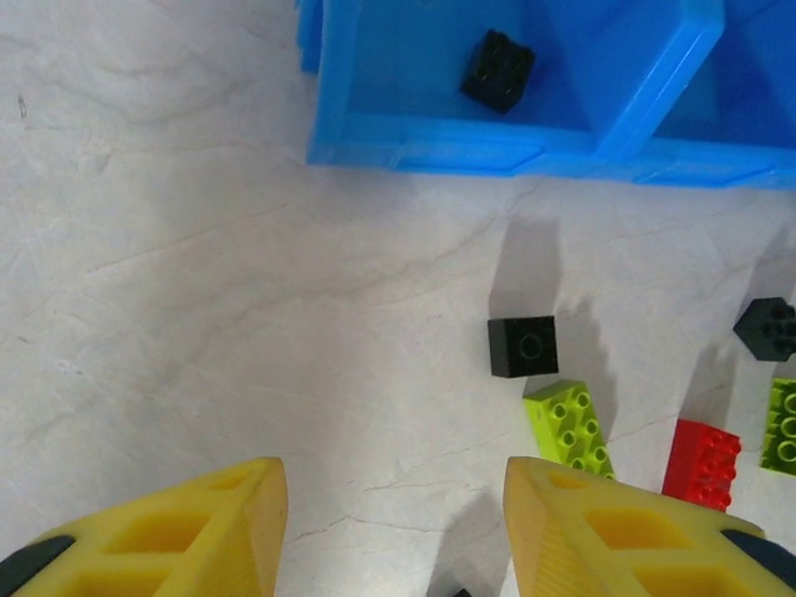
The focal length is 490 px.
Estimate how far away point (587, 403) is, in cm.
27.0
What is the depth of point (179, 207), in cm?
24.1
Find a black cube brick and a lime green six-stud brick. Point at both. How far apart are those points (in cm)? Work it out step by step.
Black cube brick: at (524, 351), depth ≈ 26.3 cm
Lime green six-stud brick: at (565, 423), depth ≈ 27.0 cm
Difference across the image ≈ 4.8 cm
Depth difference = 27.0 − 26.3 = 0.7 cm
Total distance = √(difference across the image² + depth difference²) = √(4.8² + 0.7²) = 4.9 cm
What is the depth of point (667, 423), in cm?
31.2
